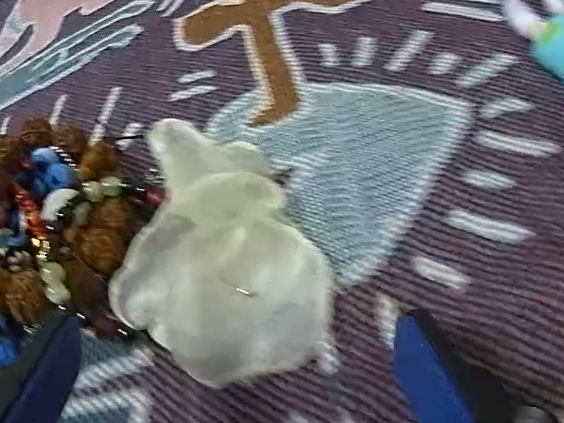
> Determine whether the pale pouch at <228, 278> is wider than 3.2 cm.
yep
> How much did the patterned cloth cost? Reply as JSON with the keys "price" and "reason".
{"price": null, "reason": "The photo does not show what the cloth cost, so I can't tell."}
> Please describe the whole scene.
A whitish, soft-looking bundle sits on a dark purplish cloth printed with pale blue, white and brown designs. To its left is a pile of brown, blue and other colored beads. Blue and black gripper fingers show at the bottom left and bottom right, and part of a teal and white object is at the top right.
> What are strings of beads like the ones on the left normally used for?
They are normally worn as jewelry, such as necklaces or bracelets.
